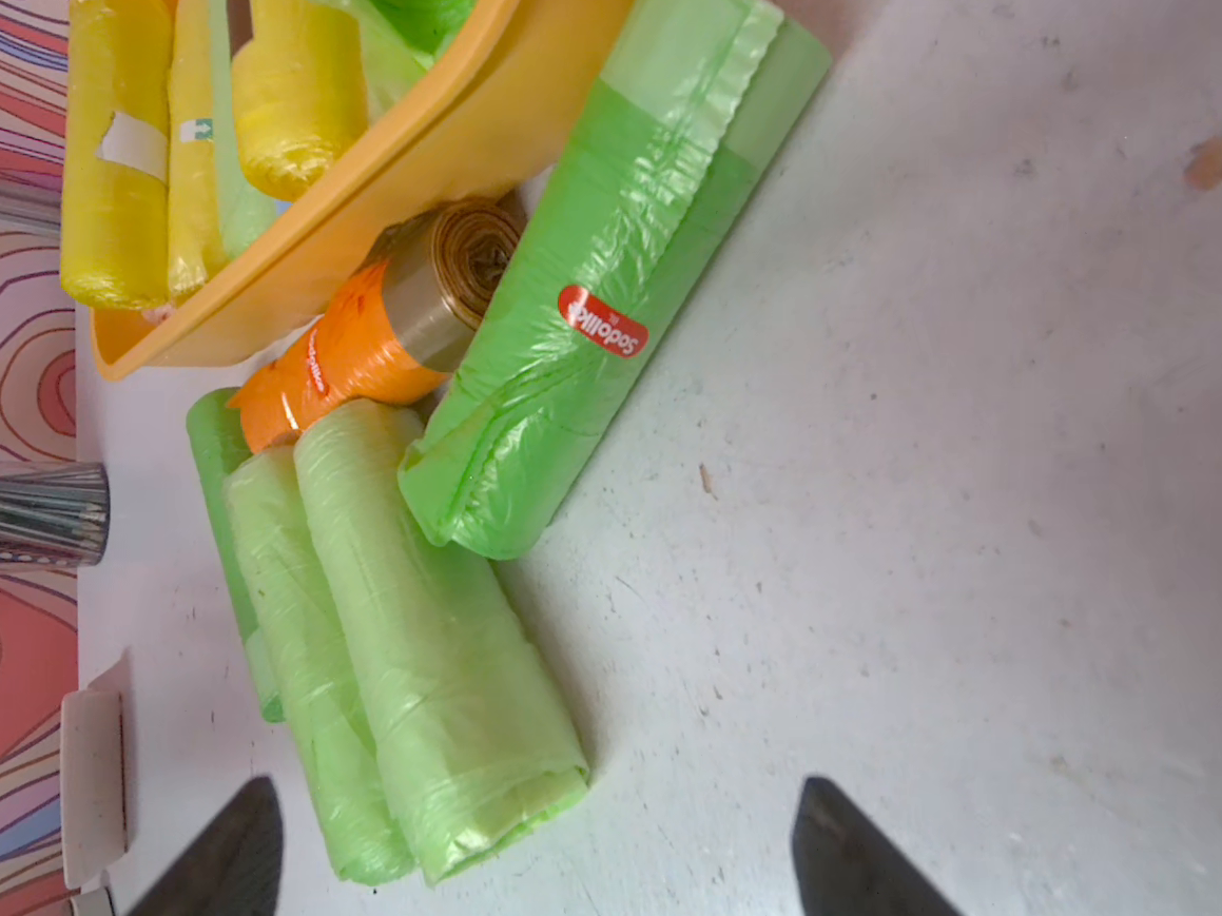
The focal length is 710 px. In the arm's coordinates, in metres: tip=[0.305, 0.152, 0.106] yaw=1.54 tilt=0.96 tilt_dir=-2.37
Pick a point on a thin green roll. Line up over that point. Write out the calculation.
Thin green roll: at (264, 500)
Where the gripper would land: (843, 699)
Offset right in the image ~ -0.196 m
Offset up in the image ~ 0.045 m
Image right, in the arm's axes = (cos(yaw), sin(yaw)) = (cos(1.54), sin(1.54)) = (0.031, 1.000)
Image up, in the arm's axes = (-sin(yaw), cos(yaw)) = (-1.000, 0.031)
Move = offset right * image right + offset up * image up = -0.196 * (0.031, 1.000) + 0.045 * (-1.000, 0.031) = (-0.051, -0.195) m
Goal = tip + move = (0.305, 0.152) + (-0.051, -0.195) = (0.254, -0.043) m
Distance to move = sqrt((-0.051)**2 + (-0.195)**2) = 0.202 m
Lined up before the move (within 0.02 m)? 0.202 >= 0.02, so no
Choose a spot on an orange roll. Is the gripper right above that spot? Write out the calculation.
Orange roll: at (383, 346)
Where the gripper would land: (843, 699)
Offset right in the image ~ -0.129 m
Offset up in the image ~ 0.091 m
Image right, in the arm's axes = (cos(yaw), sin(yaw)) = (cos(1.54), sin(1.54)) = (0.031, 1.000)
Image up, in the arm's axes = (-sin(yaw), cos(yaw)) = (-1.000, 0.031)
Move = offset right * image right + offset up * image up = -0.129 * (0.031, 1.000) + 0.091 * (-1.000, 0.031) = (-0.095, -0.126) m
Goal = tip + move = (0.305, 0.152) + (-0.095, -0.126) = (0.210, 0.026) m
Distance to move = sqrt((-0.095)**2 + (-0.126)**2) = 0.158 m
Lined up (within 0.02 m)? 0.158 >= 0.02, so no
